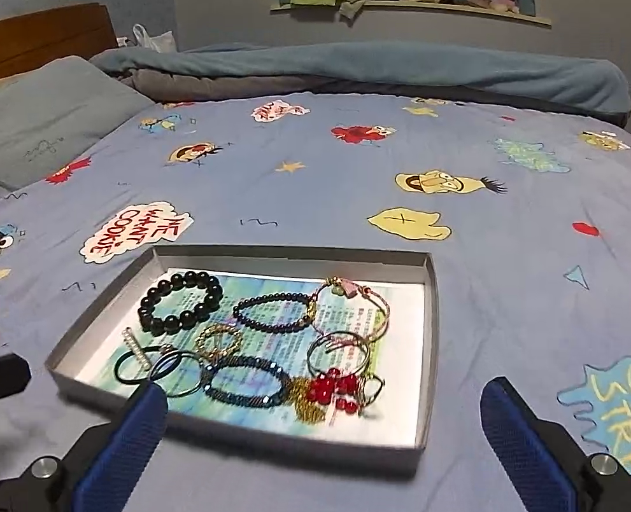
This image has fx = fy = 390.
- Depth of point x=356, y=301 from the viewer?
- 34.2 cm.
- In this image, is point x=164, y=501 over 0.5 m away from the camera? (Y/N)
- N.
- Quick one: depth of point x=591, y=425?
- 20.3 cm.
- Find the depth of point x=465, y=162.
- 61.3 cm.
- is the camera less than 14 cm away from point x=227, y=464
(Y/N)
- N.
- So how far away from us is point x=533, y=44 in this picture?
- 175.6 cm.
